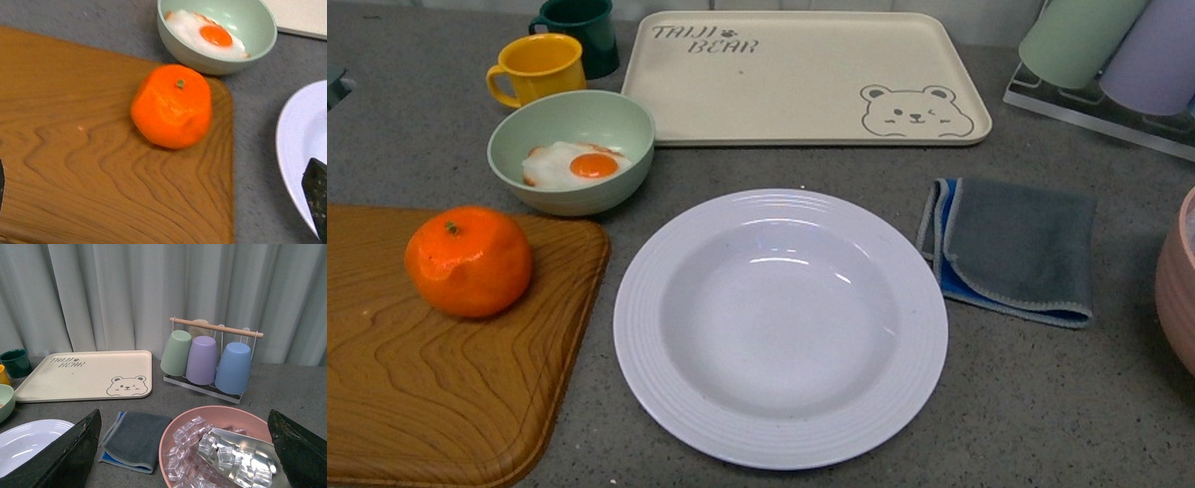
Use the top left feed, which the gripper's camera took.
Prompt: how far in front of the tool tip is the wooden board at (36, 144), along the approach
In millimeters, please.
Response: 182

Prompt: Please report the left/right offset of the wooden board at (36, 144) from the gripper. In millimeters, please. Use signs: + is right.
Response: -82

